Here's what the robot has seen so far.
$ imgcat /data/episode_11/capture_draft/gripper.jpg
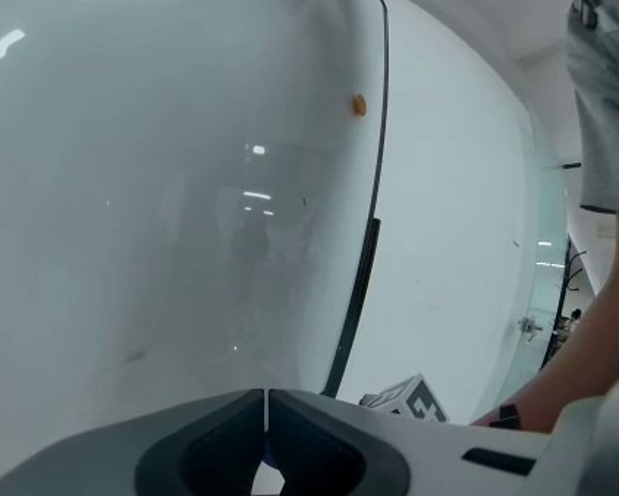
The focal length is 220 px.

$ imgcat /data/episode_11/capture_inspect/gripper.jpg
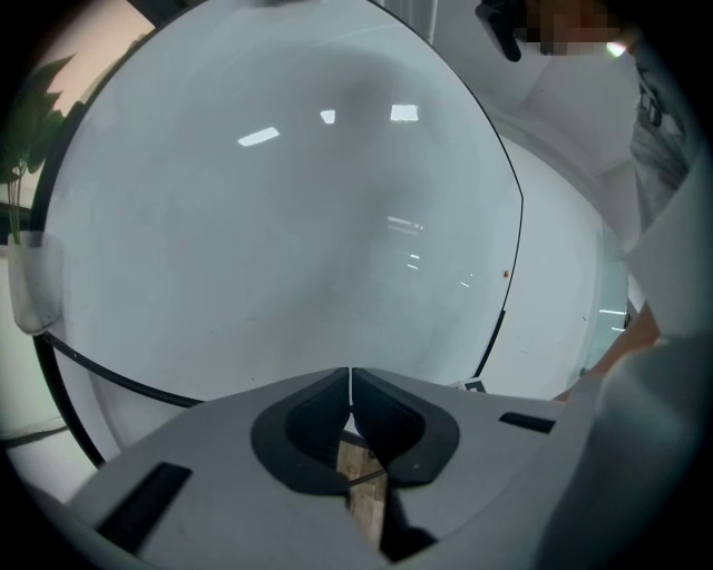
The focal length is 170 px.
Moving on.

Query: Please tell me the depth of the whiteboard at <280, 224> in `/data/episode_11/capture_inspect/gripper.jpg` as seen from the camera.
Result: 0.156 m
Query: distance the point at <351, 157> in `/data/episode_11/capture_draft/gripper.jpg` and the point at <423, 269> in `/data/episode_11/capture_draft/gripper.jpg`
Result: 0.589 m
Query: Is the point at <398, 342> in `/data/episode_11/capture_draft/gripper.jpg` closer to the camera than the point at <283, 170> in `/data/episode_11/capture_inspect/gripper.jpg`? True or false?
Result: False
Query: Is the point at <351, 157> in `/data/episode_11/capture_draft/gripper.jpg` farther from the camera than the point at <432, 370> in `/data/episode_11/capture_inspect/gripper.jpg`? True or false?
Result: False
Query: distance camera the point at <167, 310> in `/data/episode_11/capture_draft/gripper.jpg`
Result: 0.109 m
